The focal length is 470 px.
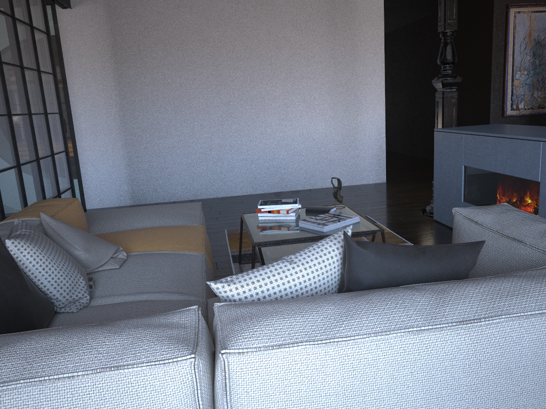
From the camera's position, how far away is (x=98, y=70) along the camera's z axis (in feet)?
18.5

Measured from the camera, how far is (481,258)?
177 centimetres

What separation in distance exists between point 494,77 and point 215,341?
6.47 m

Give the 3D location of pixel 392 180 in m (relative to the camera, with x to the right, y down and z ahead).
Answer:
(1.66, -0.37, 6.54)

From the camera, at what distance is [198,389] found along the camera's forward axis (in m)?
1.01

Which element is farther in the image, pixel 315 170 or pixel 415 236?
pixel 315 170

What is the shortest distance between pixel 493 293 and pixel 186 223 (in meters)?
2.47

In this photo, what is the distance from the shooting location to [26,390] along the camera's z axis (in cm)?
95

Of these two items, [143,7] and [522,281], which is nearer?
[522,281]

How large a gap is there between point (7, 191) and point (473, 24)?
6291 mm

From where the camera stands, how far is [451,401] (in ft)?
3.49

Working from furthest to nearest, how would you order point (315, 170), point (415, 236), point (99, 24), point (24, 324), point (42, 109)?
point (315, 170), point (99, 24), point (42, 109), point (415, 236), point (24, 324)

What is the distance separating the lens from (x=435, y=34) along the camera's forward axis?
7747mm

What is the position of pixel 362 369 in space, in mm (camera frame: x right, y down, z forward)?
(197, 356, 1039)

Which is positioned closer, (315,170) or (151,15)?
(151,15)

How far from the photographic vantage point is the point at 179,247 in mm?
2669

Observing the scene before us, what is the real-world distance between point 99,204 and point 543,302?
18.4ft

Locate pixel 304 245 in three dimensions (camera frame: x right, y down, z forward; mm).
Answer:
(212, 256, 3210)

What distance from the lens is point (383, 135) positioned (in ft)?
20.8

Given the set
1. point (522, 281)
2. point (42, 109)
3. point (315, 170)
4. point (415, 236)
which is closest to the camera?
point (522, 281)

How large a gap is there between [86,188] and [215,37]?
2.46 metres

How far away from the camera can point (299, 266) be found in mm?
1342

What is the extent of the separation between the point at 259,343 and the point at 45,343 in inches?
18.9
